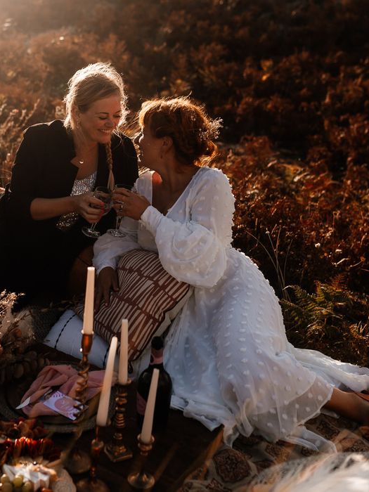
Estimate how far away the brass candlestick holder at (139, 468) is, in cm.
211.9
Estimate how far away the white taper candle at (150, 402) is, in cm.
179.1
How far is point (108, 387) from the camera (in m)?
1.752
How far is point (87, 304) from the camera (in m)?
1.861
